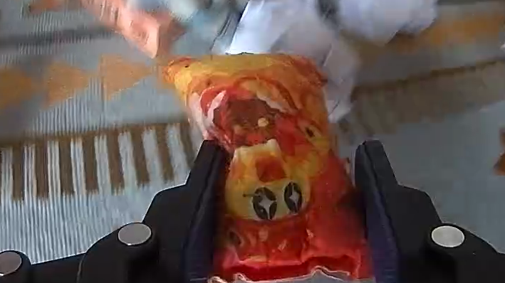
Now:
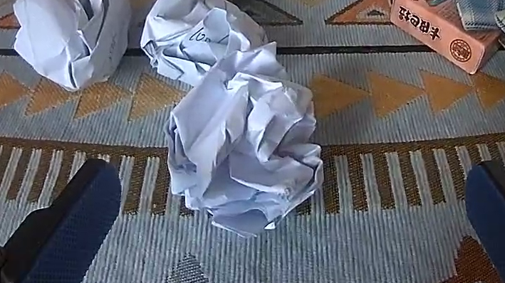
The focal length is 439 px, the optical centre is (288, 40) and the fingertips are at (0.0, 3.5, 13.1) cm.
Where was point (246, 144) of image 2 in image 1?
out of view
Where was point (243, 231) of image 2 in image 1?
out of view
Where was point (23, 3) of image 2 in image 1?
out of view
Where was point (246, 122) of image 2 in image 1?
out of view
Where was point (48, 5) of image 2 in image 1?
out of view
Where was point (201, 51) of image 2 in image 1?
out of view
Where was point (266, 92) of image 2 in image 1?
out of view
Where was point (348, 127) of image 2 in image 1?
[17, 119]
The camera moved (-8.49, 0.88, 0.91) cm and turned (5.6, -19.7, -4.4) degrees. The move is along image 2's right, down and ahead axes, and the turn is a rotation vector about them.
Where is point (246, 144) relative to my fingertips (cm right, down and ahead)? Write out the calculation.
Match in image 1: out of view, so can't triangulate
Depth by eye ≈ 12.5 cm
Right of the camera = (x − centre x) × depth ÷ focal length = (246 − 288) × 12.5 ÷ 439 = -1.2 cm
Down from the camera = (y − centre y) × depth ÷ focal length = (144 − 40) × 12.5 ÷ 439 = 3.0 cm
From the fingertips = (right, down, depth) − fingertips = (-1.2, 3.0, 12.5) − (0.0, 3.5, 13.1) = (-1.2, -0.5, -0.6) cm
Between the fingers? yes
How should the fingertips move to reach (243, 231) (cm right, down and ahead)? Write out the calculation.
Match in image 1: out of view, so can't triangulate
Depth by eye ≈ 13.4 cm
Right of the camera ≈ -1.5 cm
Down from the camera ≈ 6.3 cm
From the fingertips = (right, down, depth) − fingertips = (-1.5, 6.3, 13.4) − (0.0, 3.5, 13.1) = (-1.5, 2.8, 0.3) cm
Between the fingers? no
